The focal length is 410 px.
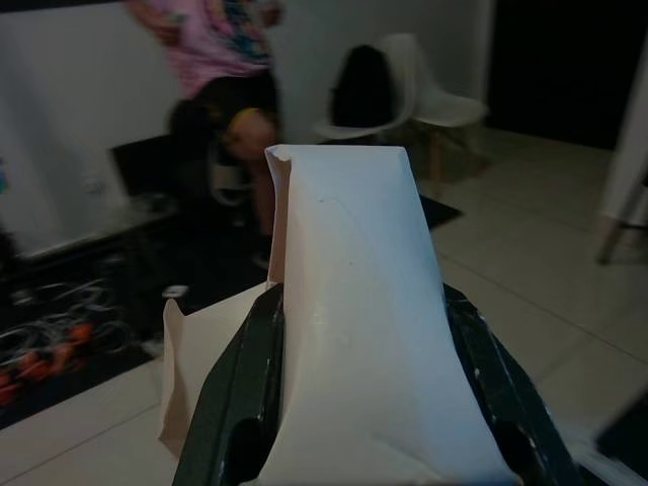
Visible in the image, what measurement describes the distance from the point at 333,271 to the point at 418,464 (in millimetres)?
33

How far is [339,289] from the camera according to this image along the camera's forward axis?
7.3 centimetres

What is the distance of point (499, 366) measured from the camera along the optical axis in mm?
70

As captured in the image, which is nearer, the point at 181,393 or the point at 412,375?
the point at 412,375

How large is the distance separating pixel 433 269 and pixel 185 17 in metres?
1.19

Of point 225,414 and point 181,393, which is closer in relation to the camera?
point 225,414

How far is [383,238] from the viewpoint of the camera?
0.08 meters

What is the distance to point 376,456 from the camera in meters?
0.06

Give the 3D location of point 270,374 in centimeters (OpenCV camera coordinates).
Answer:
(-1.0, 2.2, 6.9)

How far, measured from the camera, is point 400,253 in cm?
7.8

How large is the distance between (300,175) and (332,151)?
12 mm

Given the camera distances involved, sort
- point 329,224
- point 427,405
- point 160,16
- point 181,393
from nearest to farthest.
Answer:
1. point 427,405
2. point 329,224
3. point 181,393
4. point 160,16

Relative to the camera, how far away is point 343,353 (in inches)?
2.61

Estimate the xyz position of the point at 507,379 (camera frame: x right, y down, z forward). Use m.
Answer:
(0.030, 0.023, 0.068)

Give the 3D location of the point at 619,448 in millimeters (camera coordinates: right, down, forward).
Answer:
(610, 431, 867)

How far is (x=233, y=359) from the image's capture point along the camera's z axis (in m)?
0.07

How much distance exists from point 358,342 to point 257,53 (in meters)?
1.25

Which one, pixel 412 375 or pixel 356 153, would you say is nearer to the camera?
pixel 412 375

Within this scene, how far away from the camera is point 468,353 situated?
0.232 ft

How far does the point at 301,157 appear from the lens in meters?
0.10

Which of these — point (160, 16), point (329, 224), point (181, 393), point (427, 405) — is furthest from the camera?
point (160, 16)
